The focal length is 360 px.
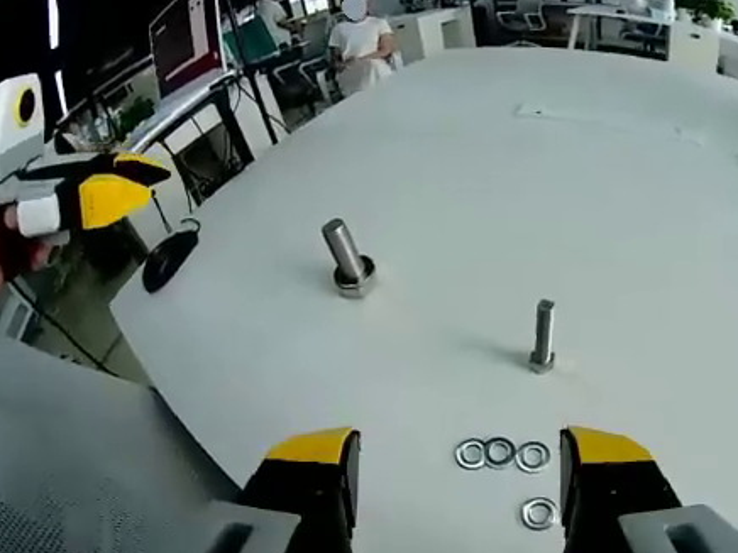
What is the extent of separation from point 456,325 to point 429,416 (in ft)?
0.237

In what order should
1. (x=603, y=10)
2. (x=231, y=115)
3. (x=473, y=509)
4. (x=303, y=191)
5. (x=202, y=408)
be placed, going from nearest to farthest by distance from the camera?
(x=473, y=509) → (x=202, y=408) → (x=303, y=191) → (x=231, y=115) → (x=603, y=10)

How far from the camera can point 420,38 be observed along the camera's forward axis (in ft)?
9.657

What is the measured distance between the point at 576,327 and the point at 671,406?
0.088 m

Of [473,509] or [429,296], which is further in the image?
[429,296]

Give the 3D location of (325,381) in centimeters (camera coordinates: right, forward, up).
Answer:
(-3.3, 25.3, -7.6)

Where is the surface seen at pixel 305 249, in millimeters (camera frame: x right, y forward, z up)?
(-69, 380, 29)

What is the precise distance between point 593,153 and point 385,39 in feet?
7.547

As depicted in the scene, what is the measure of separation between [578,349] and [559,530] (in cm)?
11.9

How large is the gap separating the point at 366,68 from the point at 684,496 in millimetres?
2523

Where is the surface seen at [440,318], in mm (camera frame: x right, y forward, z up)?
(53, 258, -31)

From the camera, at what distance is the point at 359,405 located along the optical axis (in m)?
0.230

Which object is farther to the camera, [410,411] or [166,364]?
[166,364]

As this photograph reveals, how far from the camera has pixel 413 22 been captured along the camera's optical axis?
2877mm

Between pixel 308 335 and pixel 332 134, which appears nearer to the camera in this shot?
pixel 308 335

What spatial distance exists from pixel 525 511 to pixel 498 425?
0.056m

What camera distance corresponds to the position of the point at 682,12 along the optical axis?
4.602ft

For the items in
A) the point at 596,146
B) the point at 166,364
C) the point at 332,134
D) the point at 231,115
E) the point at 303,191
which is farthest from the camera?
the point at 231,115

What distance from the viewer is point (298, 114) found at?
322.1cm

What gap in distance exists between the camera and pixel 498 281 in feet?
0.869

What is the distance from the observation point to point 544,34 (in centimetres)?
336.0

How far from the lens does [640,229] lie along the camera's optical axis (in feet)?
0.815

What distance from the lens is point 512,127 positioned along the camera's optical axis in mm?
448
